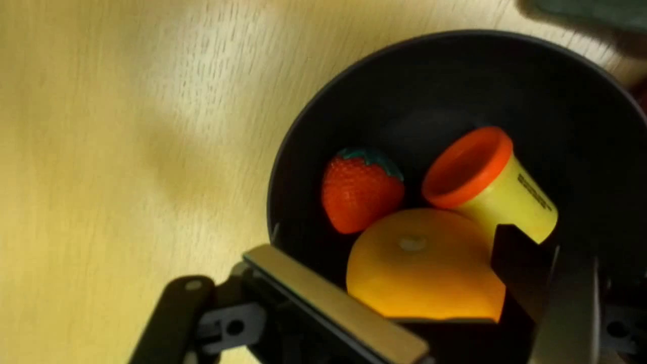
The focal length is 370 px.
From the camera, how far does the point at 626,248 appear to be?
0.174 metres

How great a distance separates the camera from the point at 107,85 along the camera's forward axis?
24.4 centimetres

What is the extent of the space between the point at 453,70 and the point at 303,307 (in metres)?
0.141

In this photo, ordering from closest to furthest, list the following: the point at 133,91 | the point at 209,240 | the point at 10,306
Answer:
the point at 133,91 < the point at 209,240 < the point at 10,306

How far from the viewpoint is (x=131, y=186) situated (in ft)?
0.879

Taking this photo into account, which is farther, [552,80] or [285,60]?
[285,60]

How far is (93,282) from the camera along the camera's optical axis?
30.8cm

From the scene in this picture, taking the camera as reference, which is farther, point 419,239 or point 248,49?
point 248,49

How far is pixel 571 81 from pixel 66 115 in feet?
0.982

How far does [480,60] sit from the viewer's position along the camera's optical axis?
167 mm

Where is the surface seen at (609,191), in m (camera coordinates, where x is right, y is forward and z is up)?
(0.132, 0.173, -0.003)

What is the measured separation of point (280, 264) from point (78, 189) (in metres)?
0.241

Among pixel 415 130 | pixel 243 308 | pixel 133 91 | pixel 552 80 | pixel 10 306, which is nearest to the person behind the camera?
pixel 243 308

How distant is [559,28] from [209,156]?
0.700 ft

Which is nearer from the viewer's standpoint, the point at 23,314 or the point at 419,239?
the point at 419,239

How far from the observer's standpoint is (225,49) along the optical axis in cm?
22.1

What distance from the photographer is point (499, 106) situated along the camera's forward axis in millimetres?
191

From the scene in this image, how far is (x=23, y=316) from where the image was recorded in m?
0.340

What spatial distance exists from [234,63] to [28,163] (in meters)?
0.186

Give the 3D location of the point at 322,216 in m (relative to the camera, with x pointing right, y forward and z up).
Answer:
(-0.002, 0.215, -0.019)

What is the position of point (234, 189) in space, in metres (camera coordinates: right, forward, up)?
(-0.062, 0.253, -0.004)

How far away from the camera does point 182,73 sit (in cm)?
23.1

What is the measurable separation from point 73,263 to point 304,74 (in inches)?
9.85
